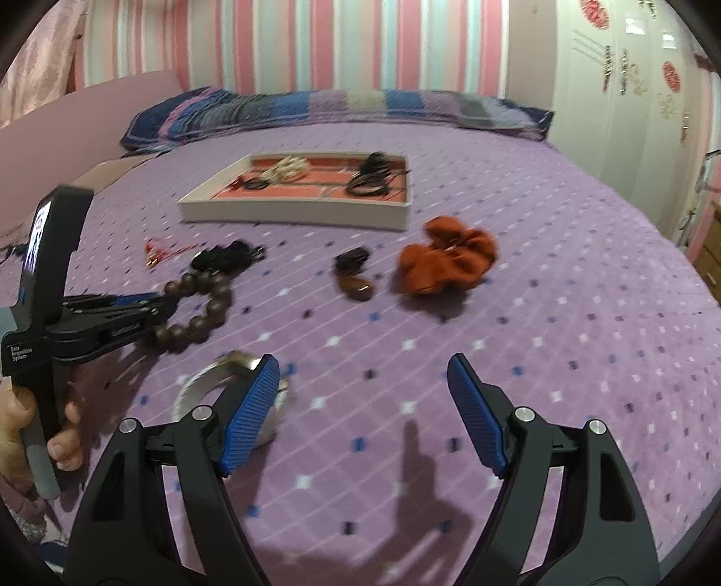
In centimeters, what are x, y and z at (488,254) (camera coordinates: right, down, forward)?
(10.5, -2.7, 21.0)

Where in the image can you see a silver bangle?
(234, 373)

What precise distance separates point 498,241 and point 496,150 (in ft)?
1.93

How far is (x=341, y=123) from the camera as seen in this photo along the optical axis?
964mm

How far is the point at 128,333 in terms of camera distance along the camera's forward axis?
5.04 inches

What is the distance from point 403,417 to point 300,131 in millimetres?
958

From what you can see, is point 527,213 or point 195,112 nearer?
point 527,213

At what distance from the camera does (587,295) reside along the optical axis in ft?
0.72

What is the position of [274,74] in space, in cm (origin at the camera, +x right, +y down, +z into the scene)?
(-54.1, -134.8, 132.6)

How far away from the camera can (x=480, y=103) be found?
1.02 meters

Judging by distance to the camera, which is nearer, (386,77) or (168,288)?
(168,288)

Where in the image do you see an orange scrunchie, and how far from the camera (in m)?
(447, 261), 0.197 m

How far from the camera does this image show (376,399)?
0.519ft

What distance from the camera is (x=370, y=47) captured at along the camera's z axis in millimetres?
1204

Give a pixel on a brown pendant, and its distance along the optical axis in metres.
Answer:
[357,286], 0.224 metres

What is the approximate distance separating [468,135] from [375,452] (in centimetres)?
104.2

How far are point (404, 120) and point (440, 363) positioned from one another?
1.09 meters

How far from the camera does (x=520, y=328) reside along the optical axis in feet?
0.64

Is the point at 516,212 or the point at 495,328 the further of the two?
the point at 516,212

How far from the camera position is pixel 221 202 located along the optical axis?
12.60 inches
